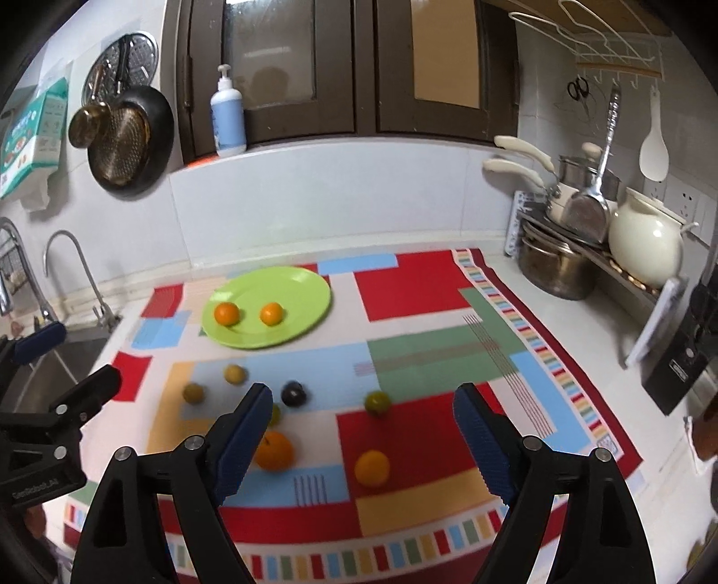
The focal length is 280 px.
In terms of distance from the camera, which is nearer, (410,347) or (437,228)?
(410,347)

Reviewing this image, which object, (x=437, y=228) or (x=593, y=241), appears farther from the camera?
(x=437, y=228)

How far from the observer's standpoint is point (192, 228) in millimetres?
451

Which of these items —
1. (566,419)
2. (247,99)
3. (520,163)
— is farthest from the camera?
(520,163)

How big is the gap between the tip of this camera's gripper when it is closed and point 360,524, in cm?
15.9

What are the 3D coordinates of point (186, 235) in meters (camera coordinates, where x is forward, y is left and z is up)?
(0.454, 0.353, 0.147)

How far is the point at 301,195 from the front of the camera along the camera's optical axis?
0.465 meters

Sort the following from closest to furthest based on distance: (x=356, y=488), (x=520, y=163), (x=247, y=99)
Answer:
(x=356, y=488)
(x=247, y=99)
(x=520, y=163)

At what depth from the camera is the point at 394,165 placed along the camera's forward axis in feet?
1.512

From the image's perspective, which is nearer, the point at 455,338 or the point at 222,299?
the point at 455,338

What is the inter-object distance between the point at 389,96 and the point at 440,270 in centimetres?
37.1

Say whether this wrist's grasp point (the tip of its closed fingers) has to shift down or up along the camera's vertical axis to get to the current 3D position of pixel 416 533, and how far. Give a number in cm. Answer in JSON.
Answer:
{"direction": "down", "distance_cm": 15.5}

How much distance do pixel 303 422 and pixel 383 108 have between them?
553 millimetres

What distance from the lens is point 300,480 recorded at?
0.219m

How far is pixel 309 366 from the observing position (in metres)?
0.339

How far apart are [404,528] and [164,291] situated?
58.9 cm

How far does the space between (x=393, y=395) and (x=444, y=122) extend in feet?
1.775

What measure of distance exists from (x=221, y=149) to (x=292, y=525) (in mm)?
553

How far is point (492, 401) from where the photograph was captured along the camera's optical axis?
28.4 cm

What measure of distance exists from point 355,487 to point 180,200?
1.770 ft

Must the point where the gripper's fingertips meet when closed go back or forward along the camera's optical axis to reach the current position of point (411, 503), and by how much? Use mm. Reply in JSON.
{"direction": "forward", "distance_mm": 71}

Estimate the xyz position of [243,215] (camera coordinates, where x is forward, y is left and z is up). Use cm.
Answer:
(46.4, 22.4, 17.5)

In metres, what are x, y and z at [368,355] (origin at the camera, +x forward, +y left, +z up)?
(0.355, -0.006, -0.060)

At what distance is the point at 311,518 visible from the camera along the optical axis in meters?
0.189

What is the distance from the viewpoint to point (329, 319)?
41.6cm

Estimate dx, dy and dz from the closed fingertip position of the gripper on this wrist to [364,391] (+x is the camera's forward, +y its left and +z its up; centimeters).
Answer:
(17.8, 0.0, -5.8)

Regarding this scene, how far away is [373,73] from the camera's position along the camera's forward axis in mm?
392
